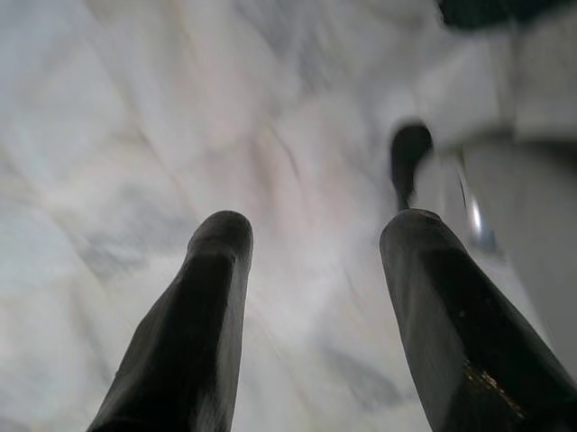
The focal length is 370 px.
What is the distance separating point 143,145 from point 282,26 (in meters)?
0.304

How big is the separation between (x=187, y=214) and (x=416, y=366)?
603 mm

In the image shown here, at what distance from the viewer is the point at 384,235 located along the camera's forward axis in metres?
0.107

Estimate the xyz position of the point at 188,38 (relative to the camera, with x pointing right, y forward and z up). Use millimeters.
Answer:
(-166, 586, 286)

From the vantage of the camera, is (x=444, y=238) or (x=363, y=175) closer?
(x=444, y=238)

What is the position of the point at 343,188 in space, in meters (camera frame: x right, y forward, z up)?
(0.085, 0.604, 0.045)

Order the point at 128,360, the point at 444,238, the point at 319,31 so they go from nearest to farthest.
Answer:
the point at 128,360 → the point at 444,238 → the point at 319,31

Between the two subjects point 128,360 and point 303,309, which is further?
point 303,309

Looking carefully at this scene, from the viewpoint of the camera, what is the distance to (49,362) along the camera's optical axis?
0.789 meters

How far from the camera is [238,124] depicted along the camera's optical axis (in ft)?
1.984

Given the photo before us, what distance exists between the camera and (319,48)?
57.1 centimetres

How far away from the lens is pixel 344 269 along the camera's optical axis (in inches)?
24.79

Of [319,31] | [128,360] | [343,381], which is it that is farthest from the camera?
[343,381]

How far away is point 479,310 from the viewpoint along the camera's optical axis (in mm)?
64

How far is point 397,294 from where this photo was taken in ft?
0.297

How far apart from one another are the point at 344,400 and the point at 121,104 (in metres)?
0.665

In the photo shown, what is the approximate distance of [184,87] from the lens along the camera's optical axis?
604mm

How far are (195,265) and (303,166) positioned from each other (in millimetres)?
542

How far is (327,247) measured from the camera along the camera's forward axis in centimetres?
62.6

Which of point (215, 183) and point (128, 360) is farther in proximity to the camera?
point (215, 183)

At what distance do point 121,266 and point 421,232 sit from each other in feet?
2.290

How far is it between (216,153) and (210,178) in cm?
4.4

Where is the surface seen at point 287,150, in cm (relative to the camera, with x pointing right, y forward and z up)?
(-0.8, 60.5, 10.8)
